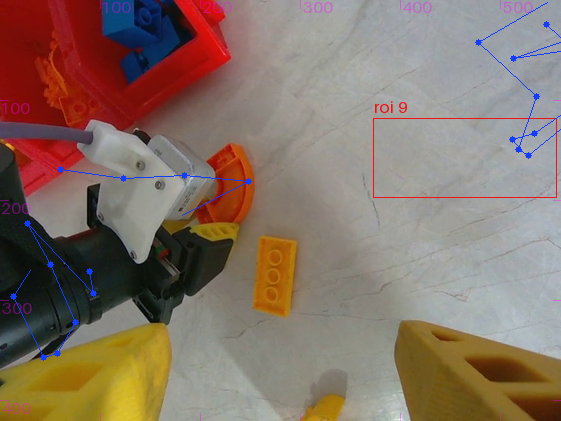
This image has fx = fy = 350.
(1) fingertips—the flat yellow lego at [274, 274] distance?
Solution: 20 centimeters.
